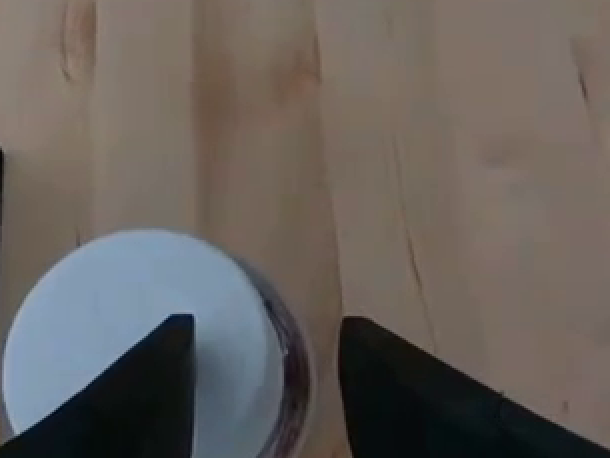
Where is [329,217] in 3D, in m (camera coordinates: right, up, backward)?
(0.008, 0.004, -0.241)

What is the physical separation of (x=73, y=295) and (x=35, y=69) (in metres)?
0.186

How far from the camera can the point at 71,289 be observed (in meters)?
0.113

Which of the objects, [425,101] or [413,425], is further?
[425,101]

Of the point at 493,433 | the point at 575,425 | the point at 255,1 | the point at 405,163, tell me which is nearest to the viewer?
the point at 493,433

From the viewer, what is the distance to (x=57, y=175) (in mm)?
251

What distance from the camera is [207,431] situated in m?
0.105

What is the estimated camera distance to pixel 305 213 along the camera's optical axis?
24.2cm

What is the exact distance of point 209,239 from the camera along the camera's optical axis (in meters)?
0.241

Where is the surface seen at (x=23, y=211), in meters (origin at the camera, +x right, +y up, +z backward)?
(-0.113, 0.007, -0.247)

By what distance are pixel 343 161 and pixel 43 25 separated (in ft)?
0.473

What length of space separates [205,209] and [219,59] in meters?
0.064

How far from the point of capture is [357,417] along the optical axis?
0.098 metres

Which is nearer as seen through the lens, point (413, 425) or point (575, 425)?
point (413, 425)

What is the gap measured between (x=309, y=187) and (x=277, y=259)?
0.098ft

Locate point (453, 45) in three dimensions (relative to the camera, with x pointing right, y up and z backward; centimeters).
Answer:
(5.5, 7.0, -25.8)

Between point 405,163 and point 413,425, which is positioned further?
point 405,163

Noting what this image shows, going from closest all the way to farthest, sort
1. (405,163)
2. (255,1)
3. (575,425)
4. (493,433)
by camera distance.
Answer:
(493,433) < (575,425) < (405,163) < (255,1)

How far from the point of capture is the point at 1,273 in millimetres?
240

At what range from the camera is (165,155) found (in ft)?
0.823

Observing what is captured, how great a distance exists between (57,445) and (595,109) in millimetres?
236

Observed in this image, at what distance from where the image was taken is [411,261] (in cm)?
23.6
